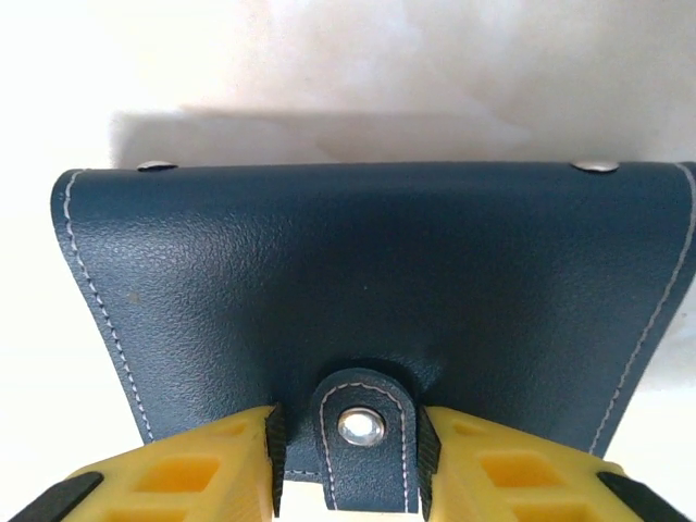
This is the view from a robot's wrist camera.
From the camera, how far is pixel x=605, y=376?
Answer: I'd say 8.0cm.
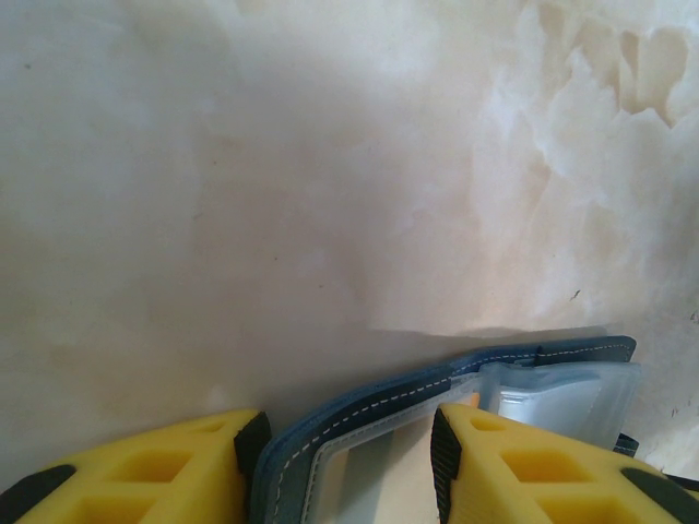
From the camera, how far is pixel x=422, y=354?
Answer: I'd say 11.1cm.
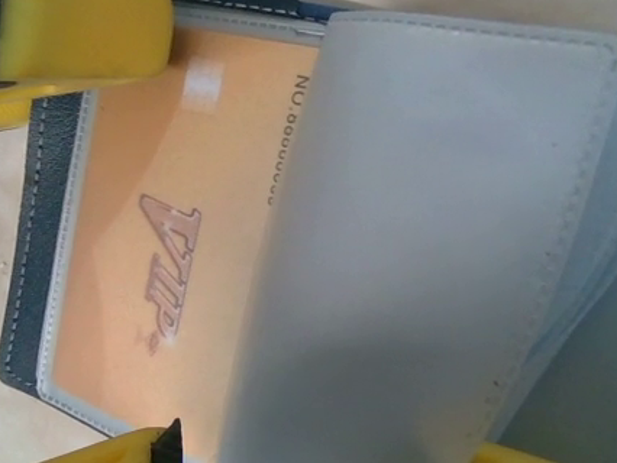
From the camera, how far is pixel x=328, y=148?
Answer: I'd say 8.3cm.
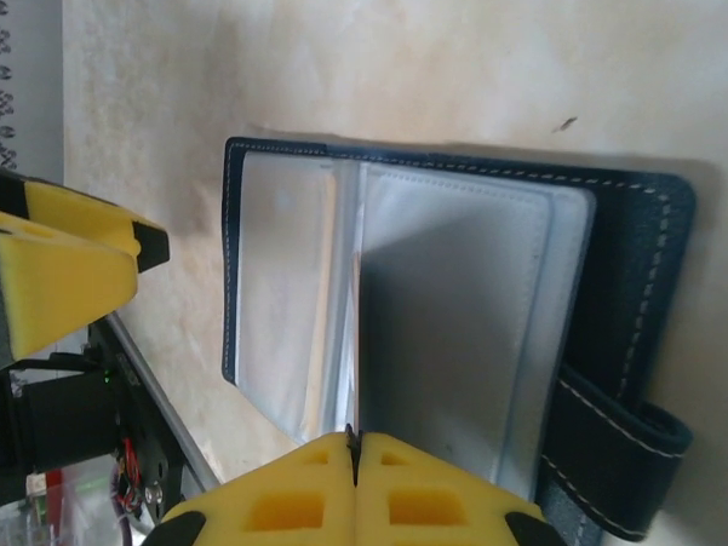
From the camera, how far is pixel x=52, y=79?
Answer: I'd say 50.4cm.
